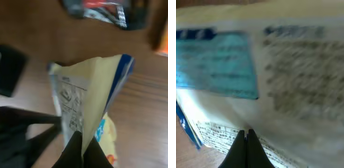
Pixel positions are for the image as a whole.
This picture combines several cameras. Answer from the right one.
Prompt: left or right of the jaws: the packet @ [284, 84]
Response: Right for the packet @ [284, 84].

